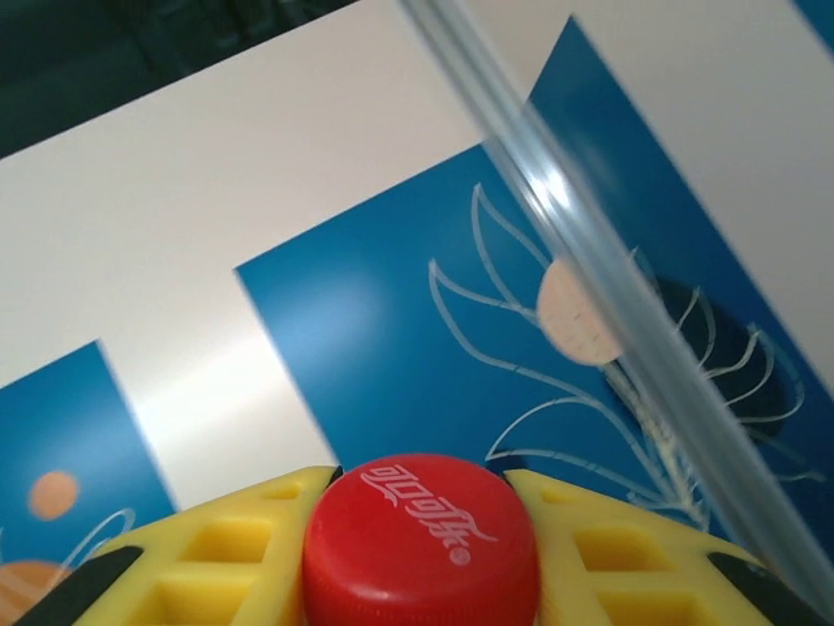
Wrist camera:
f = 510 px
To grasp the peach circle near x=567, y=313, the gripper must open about 52 millimeters.
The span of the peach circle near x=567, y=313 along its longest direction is 91 millimeters.
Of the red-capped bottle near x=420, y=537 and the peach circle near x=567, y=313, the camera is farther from the peach circle.
